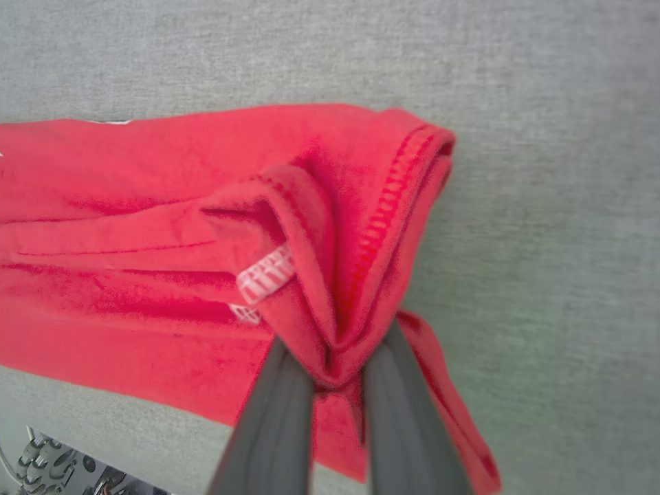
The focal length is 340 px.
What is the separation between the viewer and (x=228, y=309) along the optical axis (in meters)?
0.139

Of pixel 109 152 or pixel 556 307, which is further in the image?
pixel 109 152

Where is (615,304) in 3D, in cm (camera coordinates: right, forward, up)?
(8.9, 10.2, -1.8)

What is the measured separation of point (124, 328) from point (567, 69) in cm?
20.2

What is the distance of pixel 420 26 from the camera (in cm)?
11.4

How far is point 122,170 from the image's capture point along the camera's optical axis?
0.142 meters

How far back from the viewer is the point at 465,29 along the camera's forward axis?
11.0 cm

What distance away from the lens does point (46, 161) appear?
157mm

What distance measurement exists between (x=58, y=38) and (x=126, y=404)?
0.191 meters

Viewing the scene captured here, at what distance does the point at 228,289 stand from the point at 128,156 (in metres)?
0.072

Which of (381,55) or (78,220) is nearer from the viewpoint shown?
(381,55)

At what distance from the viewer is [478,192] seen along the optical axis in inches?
4.37

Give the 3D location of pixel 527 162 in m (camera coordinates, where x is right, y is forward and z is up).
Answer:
(0.064, 0.106, 0.027)

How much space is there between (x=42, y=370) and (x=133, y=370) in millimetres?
71

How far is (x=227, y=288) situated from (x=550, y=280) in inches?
4.50

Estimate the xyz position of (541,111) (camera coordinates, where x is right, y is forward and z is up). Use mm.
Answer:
(67, 105, 43)

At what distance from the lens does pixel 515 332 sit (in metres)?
0.111

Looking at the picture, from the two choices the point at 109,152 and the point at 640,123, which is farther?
the point at 109,152

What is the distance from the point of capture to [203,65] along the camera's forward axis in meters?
0.139

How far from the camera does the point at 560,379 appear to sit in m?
0.109

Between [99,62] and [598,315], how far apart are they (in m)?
0.229
